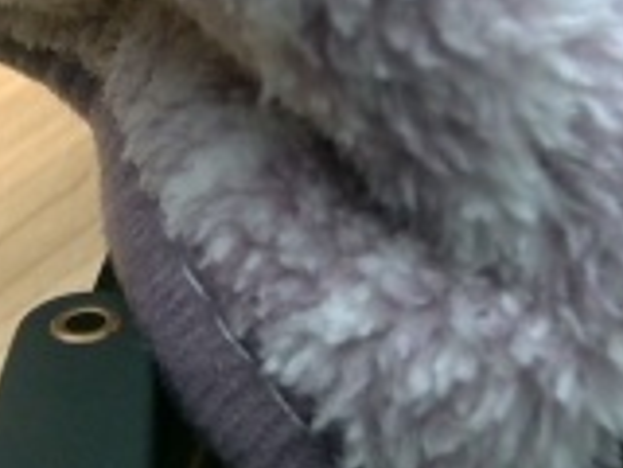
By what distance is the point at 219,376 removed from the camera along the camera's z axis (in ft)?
0.236

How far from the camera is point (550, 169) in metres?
0.063

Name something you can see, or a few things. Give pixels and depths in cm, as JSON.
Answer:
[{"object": "cloth", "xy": [356, 68], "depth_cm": 6.3}]

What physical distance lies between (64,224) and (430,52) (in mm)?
186

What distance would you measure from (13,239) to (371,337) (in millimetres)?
181

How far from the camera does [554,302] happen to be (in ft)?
0.218

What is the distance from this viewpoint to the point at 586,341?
6.7 centimetres

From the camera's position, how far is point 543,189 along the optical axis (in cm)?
6.4

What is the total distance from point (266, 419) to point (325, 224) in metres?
0.017

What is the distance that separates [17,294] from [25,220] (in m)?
0.026

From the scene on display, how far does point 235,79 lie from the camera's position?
0.073m

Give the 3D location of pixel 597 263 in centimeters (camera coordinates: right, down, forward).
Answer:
(2.1, 0.2, 6.5)

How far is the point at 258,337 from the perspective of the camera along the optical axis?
0.228ft

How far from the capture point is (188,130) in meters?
0.074

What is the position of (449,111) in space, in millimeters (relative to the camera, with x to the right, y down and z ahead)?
(10, -9, 63)
